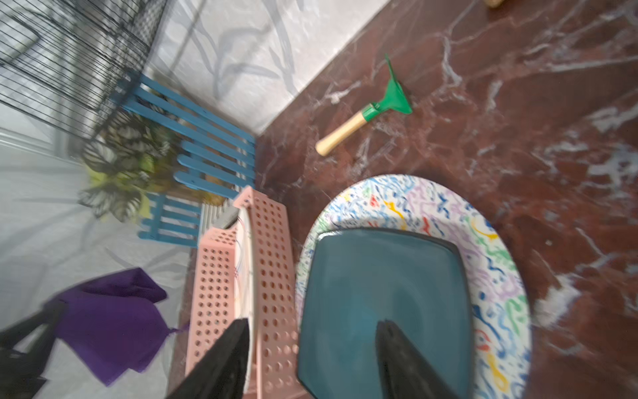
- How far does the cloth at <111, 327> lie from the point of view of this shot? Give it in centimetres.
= 33.5
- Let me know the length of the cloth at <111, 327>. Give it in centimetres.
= 14.6
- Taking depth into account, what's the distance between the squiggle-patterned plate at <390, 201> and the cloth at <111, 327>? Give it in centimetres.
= 43.7
